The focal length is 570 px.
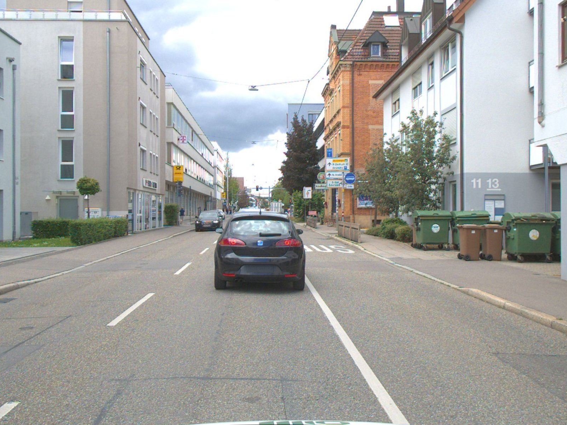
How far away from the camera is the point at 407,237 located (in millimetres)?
24929

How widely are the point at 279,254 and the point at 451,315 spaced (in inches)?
123

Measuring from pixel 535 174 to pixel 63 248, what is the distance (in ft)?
60.2

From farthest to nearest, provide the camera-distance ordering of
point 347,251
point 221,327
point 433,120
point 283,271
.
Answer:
1. point 433,120
2. point 347,251
3. point 283,271
4. point 221,327

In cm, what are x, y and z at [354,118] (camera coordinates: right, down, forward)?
(518, -652, 4171)

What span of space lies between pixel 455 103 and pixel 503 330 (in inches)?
686

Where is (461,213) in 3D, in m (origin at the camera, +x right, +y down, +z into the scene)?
(6.59, 0.03, 21.23)

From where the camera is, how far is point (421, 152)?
75.3 feet

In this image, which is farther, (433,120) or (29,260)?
(433,120)

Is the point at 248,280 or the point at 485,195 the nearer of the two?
the point at 248,280

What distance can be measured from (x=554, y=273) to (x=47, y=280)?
39.1 feet

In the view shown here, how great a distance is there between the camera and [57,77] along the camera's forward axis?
107 ft

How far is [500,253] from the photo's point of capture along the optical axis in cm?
1771

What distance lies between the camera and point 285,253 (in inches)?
400

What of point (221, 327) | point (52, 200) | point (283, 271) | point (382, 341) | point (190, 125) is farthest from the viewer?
point (190, 125)

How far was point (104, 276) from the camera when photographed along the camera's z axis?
13.6m

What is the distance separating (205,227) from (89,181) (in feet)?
41.9

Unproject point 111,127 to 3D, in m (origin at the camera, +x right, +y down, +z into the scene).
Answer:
(-9.93, -4.68, 32.77)

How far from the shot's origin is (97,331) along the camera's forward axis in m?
7.28

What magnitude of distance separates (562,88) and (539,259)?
671 cm

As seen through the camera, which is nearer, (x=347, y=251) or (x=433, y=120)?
(x=347, y=251)

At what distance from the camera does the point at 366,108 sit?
137 ft

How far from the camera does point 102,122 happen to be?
32782mm
